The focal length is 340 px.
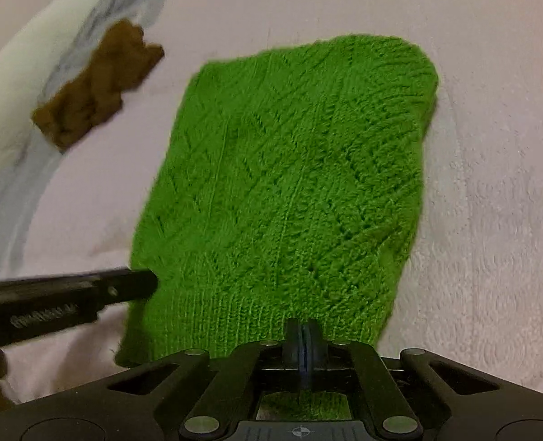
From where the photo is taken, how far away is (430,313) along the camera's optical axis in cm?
16.8

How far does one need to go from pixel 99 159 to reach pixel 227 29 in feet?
0.893

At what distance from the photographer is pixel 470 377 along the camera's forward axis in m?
0.065

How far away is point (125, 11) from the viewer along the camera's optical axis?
2.859ft

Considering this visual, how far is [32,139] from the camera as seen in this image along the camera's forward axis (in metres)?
0.685

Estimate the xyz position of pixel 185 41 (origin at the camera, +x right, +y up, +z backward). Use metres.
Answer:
(-0.152, 0.309, -0.504)

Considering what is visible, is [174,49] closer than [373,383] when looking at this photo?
No

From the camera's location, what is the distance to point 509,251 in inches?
6.40

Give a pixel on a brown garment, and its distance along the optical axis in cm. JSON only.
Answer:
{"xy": [93, 87], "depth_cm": 47.1}

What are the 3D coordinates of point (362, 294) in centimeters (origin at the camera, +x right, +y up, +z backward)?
(4.4, -3.6, -15.6)

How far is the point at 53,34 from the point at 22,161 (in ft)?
1.424

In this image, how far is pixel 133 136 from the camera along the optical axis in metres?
0.404

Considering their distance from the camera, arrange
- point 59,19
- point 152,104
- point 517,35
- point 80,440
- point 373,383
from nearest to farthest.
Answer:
point 80,440
point 373,383
point 517,35
point 152,104
point 59,19

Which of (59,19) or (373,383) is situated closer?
(373,383)

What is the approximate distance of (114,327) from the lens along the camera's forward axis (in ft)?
0.850

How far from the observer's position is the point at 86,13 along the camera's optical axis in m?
0.831

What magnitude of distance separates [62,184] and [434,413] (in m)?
0.541

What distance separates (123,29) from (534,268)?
67.4 centimetres
